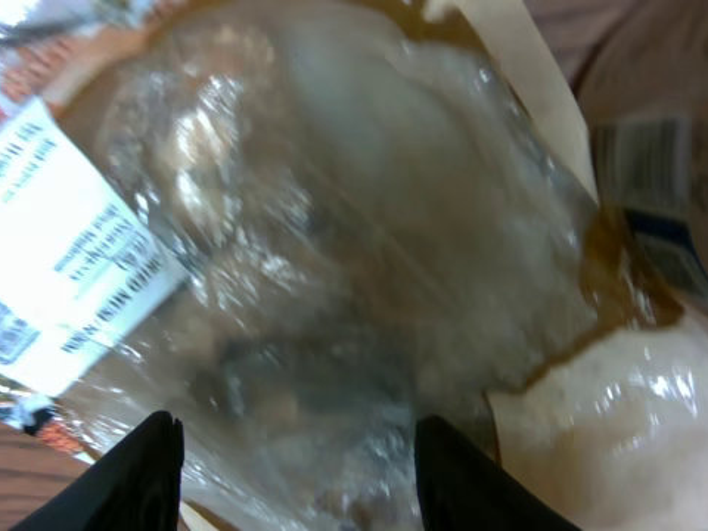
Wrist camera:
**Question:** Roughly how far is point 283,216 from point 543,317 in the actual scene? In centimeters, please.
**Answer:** about 6.8 centimetres

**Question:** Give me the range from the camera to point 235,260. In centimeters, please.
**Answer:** about 11.4 centimetres

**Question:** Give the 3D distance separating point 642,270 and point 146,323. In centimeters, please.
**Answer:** about 12.1 centimetres

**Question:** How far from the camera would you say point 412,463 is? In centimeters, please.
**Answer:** about 12.8 centimetres

